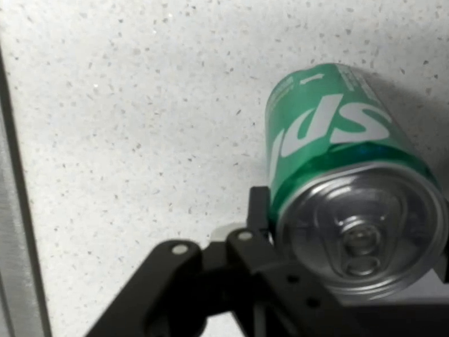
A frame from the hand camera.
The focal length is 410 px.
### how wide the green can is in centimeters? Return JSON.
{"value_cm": 5.6}

